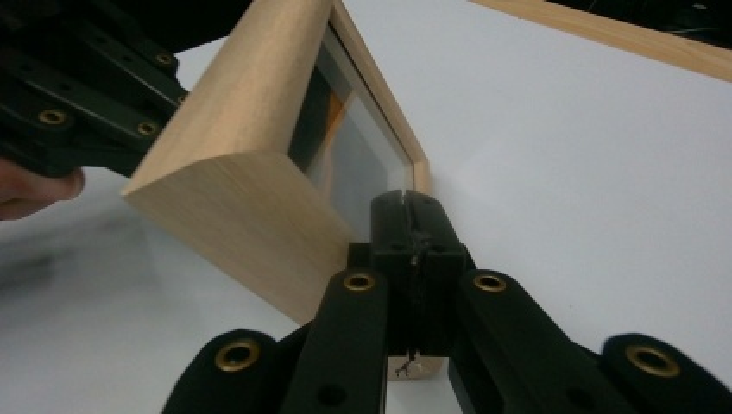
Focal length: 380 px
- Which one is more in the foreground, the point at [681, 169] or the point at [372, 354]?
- The point at [372, 354].
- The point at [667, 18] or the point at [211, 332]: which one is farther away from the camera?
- The point at [667, 18].
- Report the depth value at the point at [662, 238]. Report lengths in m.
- 0.185 metres.
